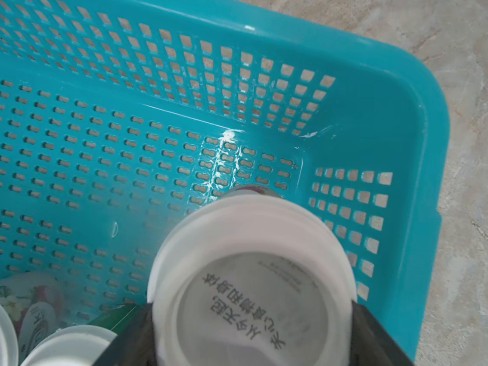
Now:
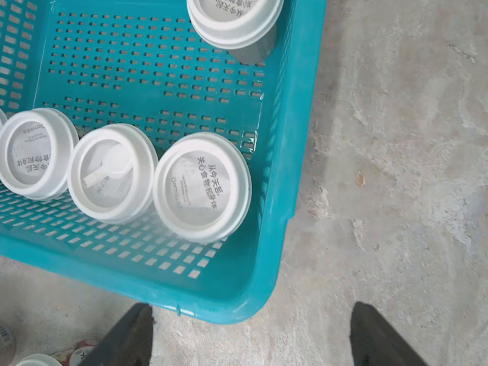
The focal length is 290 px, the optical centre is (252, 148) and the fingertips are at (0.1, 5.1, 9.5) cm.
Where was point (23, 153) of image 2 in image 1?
out of view
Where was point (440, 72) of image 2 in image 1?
[463, 252]
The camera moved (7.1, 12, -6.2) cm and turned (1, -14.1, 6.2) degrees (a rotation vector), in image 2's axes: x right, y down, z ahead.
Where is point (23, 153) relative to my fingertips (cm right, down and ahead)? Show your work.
Match in image 1: out of view, so can't triangulate
Estimated depth ≈ 24.7 cm
Right of the camera = (x − centre x) × depth / focal length = (23 − 252) × 24.7 / 290 = -19.5 cm
Down from the camera = (y − centre y) × depth / focal length = (153 − 148) × 24.7 / 290 = 0.4 cm
From the fingertips = (right, down, depth) − fingertips = (-19.5, 0.4, 24.7) − (0.1, 5.1, 9.5) = (-19.6, -4.7, 15.2) cm
Between the fingers? no
